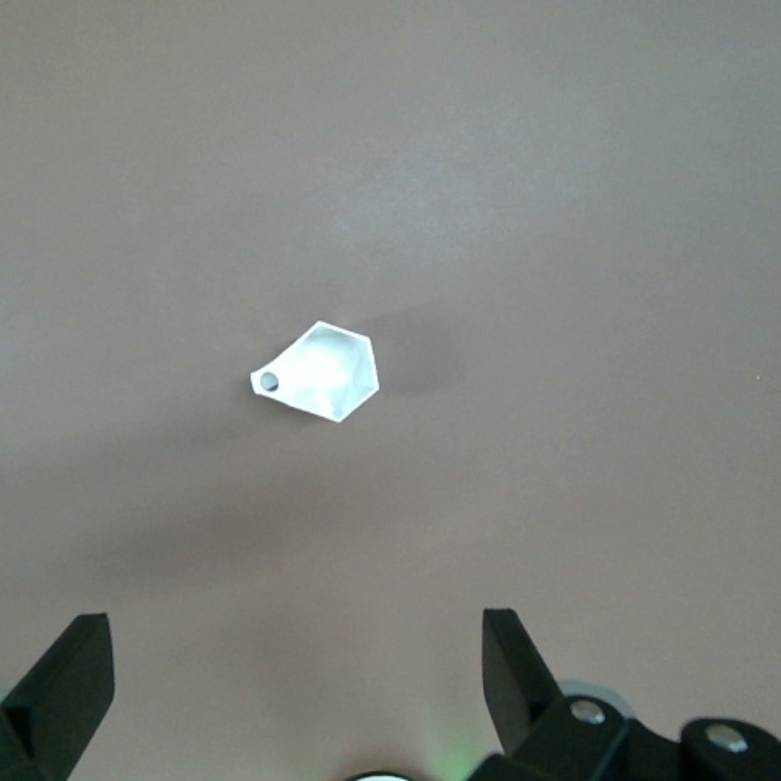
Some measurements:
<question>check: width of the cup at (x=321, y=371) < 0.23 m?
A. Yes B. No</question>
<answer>A</answer>
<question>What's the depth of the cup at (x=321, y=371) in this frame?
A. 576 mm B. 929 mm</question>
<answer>A</answer>
